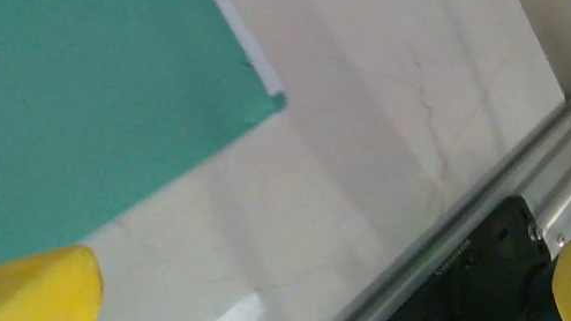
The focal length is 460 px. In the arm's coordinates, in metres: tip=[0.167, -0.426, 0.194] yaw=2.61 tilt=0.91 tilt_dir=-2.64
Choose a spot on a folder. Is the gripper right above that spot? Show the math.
Folder: pixel (65, 30)
Spot straight below the gripper: (140, 251)
Error right in the picture ≈ -0.049 m
Error up in the picture ≈ 0.111 m
Picture right, in the arm's axes = (cos(yaw), sin(yaw)) = (cos(2.61), sin(2.61)) = (-0.862, 0.507)
Picture up, in the arm's axes = (-sin(yaw), cos(yaw)) = (-0.507, -0.862)
Move = error right × picture right + error up × picture up = -0.049 × (-0.862, 0.507) + 0.111 × (-0.507, -0.862) = (-0.014, -0.121) m
Goal = tip + move = (0.167, -0.426) + (-0.014, -0.121) = (0.153, -0.547) m
Distance to move = √((-0.014)² + (-0.121)²) = 0.122 m
Lined up (within 0.02 m)? 0.122 ≥ 0.02, so no
